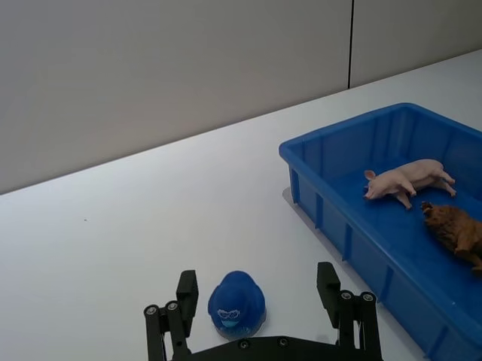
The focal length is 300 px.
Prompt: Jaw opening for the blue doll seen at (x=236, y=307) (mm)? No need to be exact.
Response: ~44 millimetres

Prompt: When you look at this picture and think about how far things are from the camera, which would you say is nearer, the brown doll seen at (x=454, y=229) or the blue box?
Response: the blue box

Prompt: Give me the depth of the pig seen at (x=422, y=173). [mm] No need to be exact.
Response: ~304 millimetres

